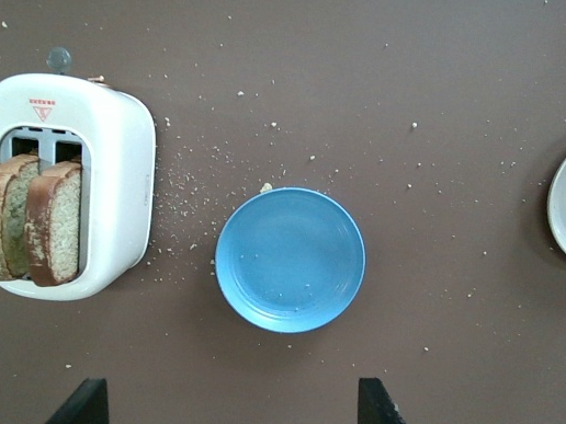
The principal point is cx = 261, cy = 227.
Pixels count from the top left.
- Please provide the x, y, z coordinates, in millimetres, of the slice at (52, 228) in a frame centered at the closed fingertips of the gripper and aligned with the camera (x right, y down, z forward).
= [-162, -61, 185]
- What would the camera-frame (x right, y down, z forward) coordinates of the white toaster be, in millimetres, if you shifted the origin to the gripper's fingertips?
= [-172, -163, 226]
